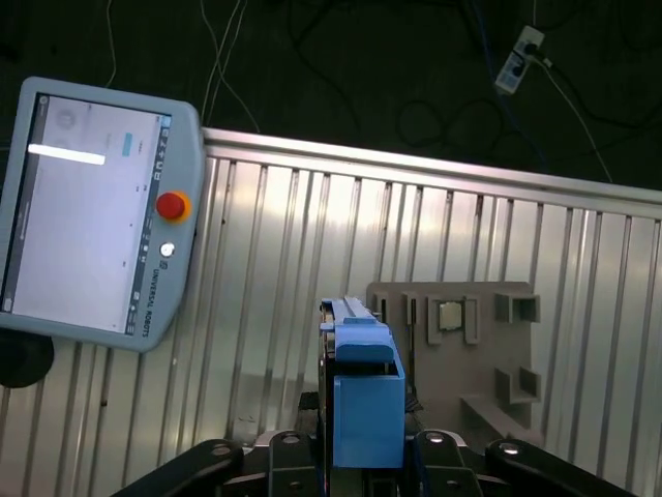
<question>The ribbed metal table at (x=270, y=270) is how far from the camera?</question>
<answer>approx. 51.6 cm</answer>
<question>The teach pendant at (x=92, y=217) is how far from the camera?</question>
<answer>approx. 47.9 cm</answer>
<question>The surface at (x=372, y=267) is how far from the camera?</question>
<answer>approx. 52.0 cm</answer>
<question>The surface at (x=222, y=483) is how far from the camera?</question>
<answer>approx. 10.0 cm</answer>
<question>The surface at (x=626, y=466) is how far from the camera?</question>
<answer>approx. 52.4 cm</answer>
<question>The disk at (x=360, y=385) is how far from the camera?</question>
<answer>approx. 11.4 cm</answer>
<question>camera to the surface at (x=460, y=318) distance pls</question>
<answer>approx. 51.0 cm</answer>
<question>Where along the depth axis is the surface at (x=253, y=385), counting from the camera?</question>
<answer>approx. 51.3 cm</answer>
